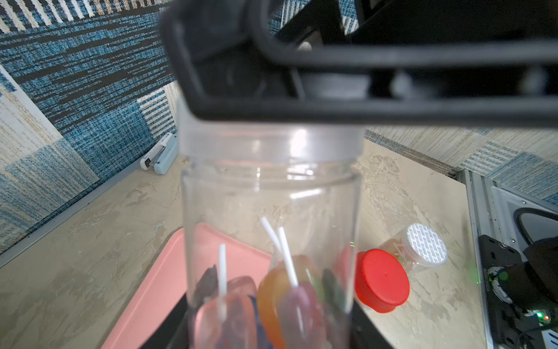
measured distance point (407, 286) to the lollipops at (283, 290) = 280 mm
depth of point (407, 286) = 248 mm
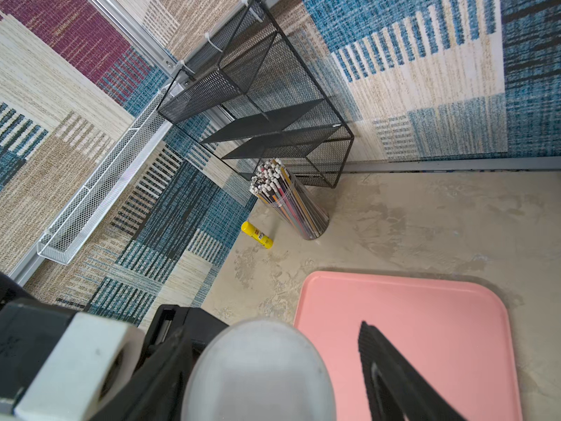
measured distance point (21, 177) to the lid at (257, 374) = 671 mm
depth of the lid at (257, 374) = 92 mm
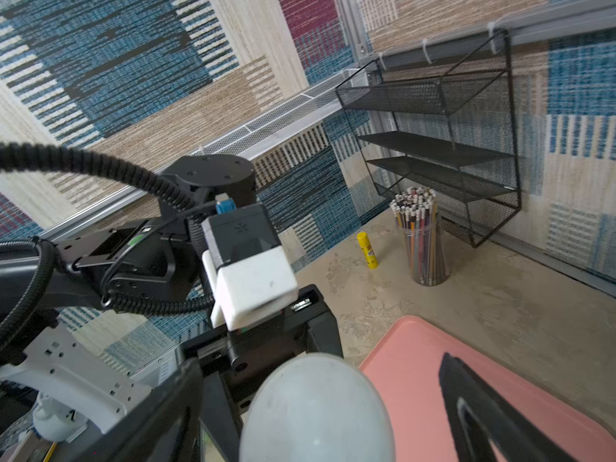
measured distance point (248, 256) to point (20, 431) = 970 mm
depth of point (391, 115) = 692 mm
